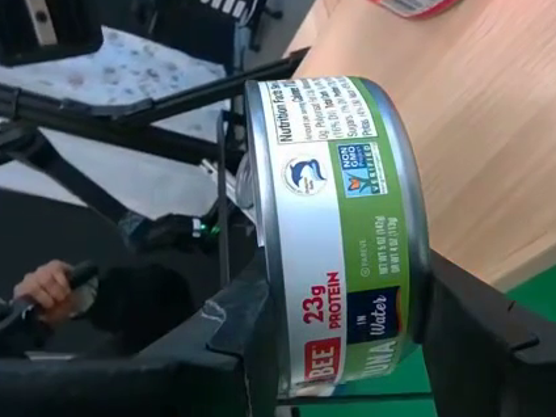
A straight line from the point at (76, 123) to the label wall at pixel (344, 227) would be 22 inches long.
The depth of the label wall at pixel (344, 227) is 3 inches.
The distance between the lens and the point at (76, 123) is 22 inches.
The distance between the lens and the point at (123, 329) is 39 inches.
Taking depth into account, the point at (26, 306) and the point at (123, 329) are 9 inches apart.
